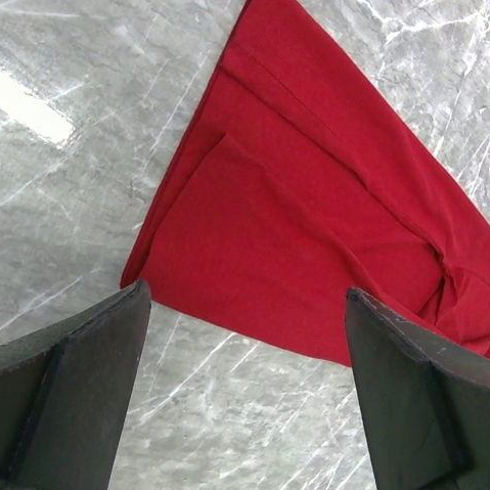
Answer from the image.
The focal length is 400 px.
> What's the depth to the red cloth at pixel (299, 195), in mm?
368
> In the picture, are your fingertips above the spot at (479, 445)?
yes
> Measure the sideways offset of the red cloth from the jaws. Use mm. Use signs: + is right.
37
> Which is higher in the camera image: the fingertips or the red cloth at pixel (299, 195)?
the red cloth at pixel (299, 195)
